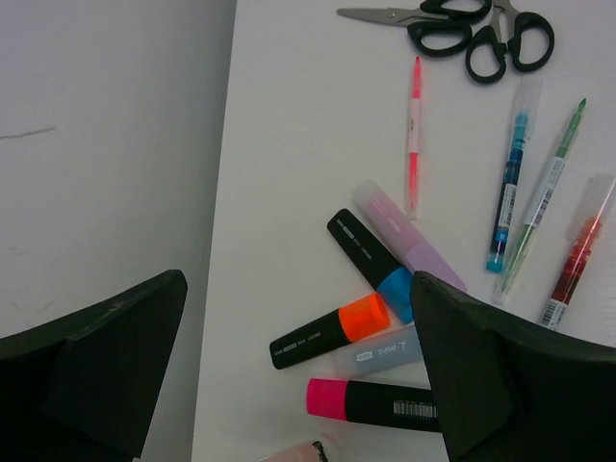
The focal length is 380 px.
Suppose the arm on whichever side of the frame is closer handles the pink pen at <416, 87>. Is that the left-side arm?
no
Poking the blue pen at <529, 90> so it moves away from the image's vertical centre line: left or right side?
left
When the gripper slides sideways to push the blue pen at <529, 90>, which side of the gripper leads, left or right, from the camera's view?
right
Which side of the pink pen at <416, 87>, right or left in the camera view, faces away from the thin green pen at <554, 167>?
left
